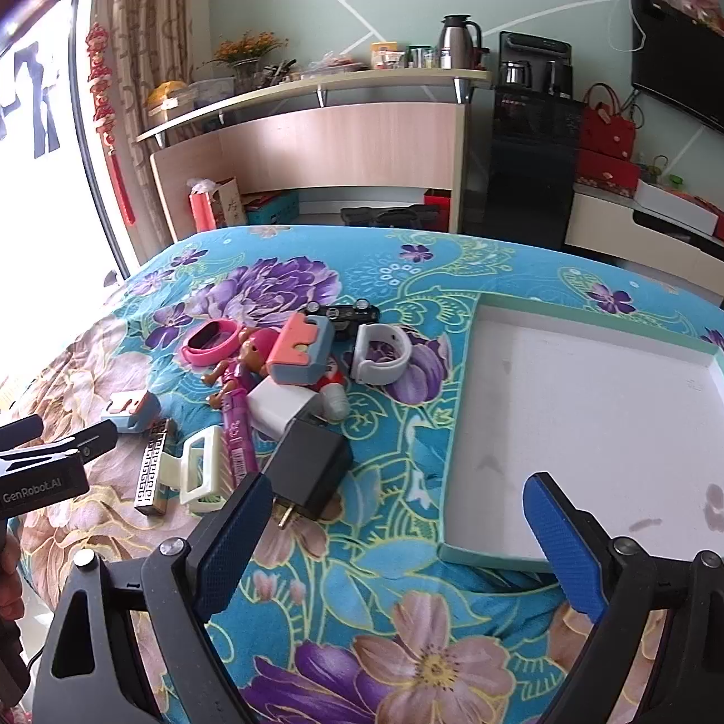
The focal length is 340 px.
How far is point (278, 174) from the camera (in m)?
1.356
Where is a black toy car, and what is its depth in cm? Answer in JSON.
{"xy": [346, 318], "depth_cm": 28.8}
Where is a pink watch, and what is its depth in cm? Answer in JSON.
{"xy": [213, 343], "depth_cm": 30.8}
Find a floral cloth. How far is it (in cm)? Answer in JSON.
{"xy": [346, 619], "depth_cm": 14.9}
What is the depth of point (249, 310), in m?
0.342
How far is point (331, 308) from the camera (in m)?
0.288
